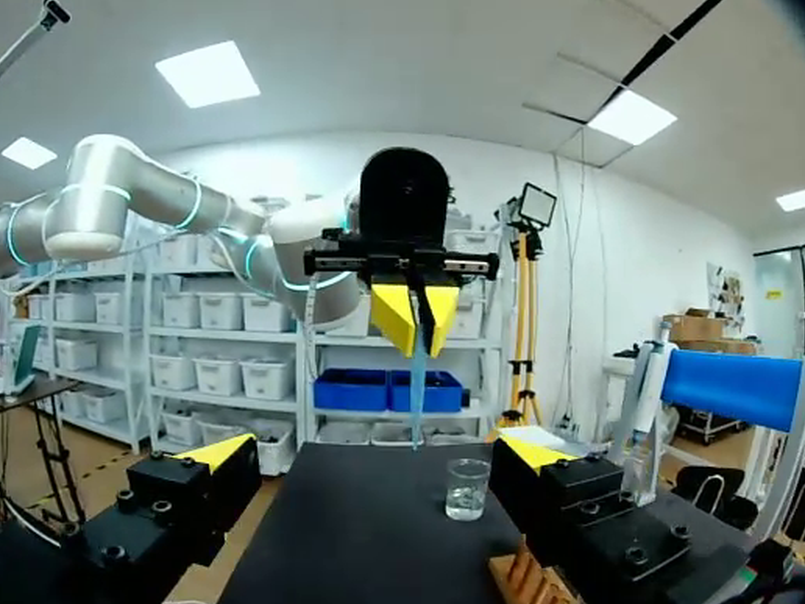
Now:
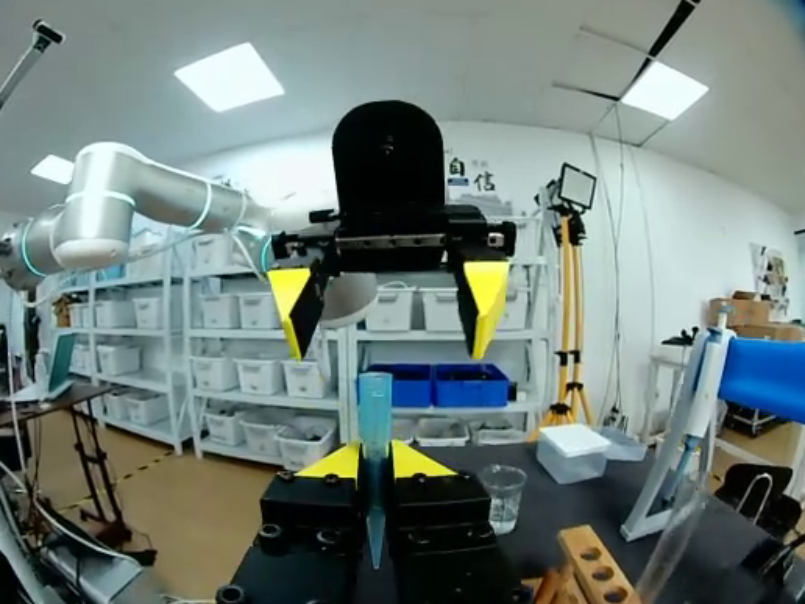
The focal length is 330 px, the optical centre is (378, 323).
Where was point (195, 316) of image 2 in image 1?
[156, 313]
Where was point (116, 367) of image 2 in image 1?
[73, 362]
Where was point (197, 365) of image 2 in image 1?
[156, 364]
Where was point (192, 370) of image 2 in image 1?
[151, 368]
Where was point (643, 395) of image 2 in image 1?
[594, 405]
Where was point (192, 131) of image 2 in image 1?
[165, 125]
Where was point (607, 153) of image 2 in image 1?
[569, 173]
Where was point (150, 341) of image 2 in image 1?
[109, 336]
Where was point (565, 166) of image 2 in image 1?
[527, 185]
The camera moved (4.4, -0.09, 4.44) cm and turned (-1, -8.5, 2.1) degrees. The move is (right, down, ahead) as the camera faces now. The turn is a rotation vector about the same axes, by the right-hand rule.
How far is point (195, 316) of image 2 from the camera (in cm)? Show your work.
Same point in image 1: (156, 313)
Lens distortion: too large to triangulate
Depth by eye: about 233.9 cm
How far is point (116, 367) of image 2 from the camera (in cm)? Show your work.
Same point in image 1: (73, 362)
Lens distortion: too large to triangulate
Depth by eye: about 220.2 cm
